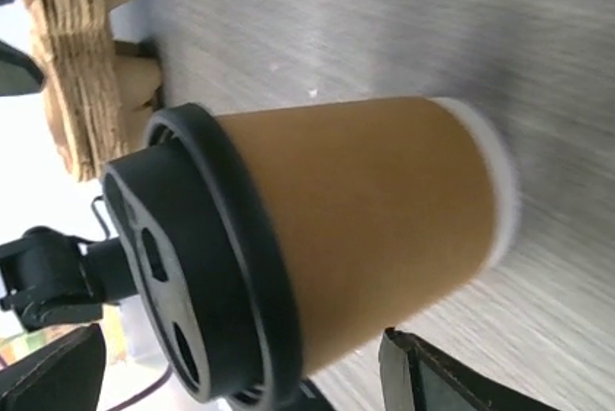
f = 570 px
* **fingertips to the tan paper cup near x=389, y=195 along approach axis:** 0.027 m
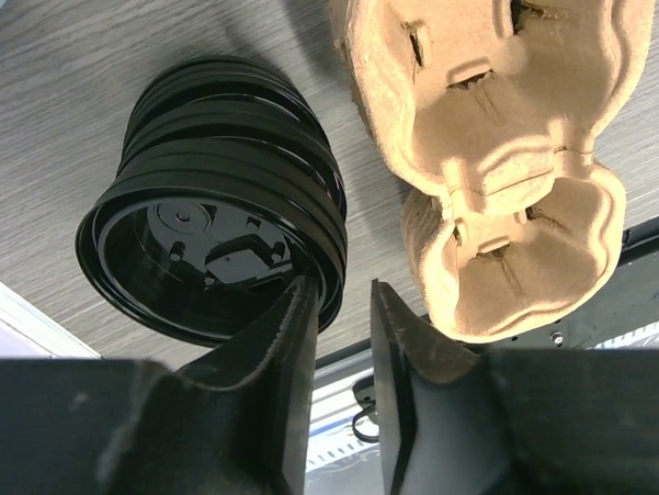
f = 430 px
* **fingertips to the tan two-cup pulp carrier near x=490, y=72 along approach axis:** 0.097 m
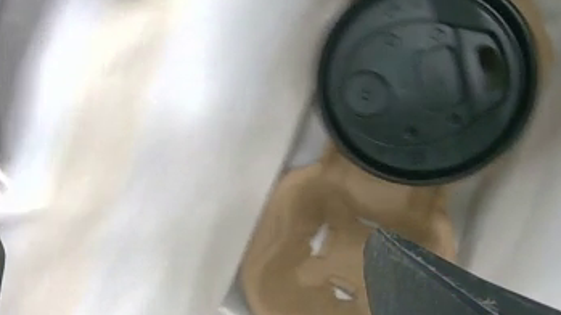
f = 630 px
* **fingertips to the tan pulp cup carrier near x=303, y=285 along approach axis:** 0.096 m
